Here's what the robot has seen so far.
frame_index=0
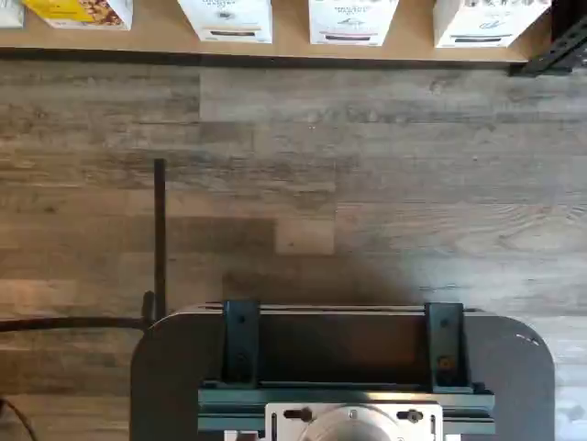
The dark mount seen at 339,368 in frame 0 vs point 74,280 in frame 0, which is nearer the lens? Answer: dark mount seen at 339,368 in frame 0
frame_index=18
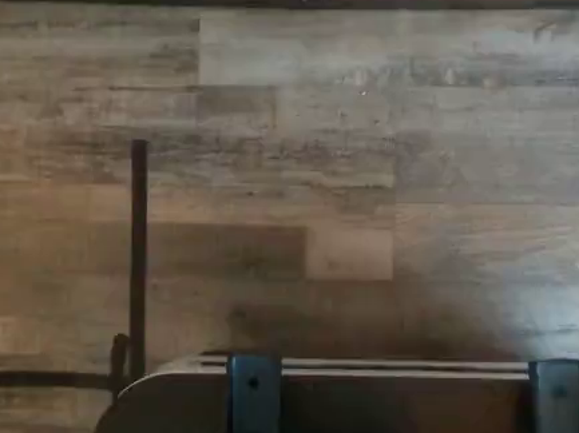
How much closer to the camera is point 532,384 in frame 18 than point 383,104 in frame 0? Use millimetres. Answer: 409
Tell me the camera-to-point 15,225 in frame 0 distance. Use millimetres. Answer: 1003
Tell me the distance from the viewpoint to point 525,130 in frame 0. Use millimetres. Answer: 983
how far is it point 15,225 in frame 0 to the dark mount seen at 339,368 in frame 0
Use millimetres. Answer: 685
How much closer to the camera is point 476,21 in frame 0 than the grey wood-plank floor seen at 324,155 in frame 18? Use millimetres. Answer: 186
